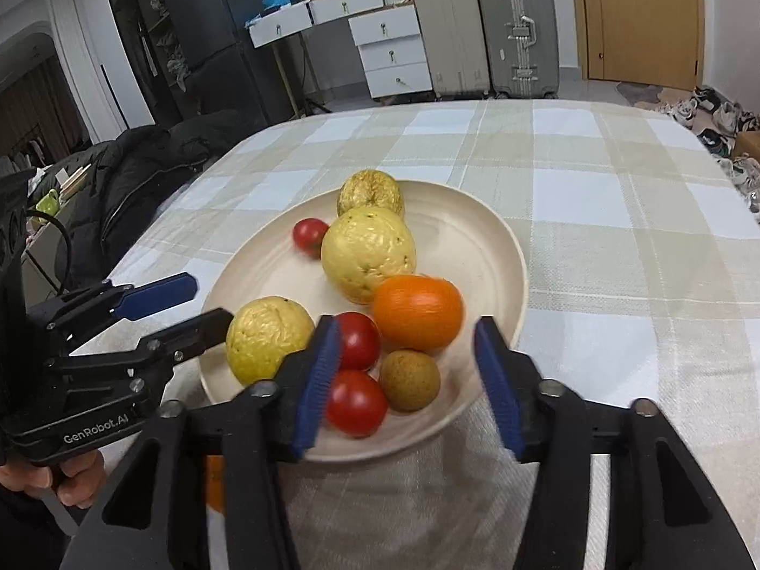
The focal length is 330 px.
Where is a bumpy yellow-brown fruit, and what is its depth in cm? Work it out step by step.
Pixel: (371, 193)
Edges: (339, 191), (402, 195)
Size in pixels = √((402 − 339)² + (195 − 191)²) = 63 px
True size ≈ 4.4 cm
Distance = focal length × true size / size in pixels = 330 × 4.4 / 63 = 23.0 cm
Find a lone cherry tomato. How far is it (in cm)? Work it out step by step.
Pixel: (311, 237)
Edges: (303, 253), (313, 217)
Size in pixels = √((313 − 303)² + (253 − 217)²) = 37 px
True size ≈ 2.7 cm
Distance = focal length × true size / size in pixels = 330 × 2.7 / 37 = 24.1 cm
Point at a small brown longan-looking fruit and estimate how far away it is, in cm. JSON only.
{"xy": [410, 380], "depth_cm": 13.9}
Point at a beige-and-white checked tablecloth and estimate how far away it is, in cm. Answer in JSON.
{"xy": [633, 206], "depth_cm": 22.5}
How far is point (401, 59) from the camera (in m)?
1.582
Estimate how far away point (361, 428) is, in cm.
13.0
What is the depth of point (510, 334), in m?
0.146
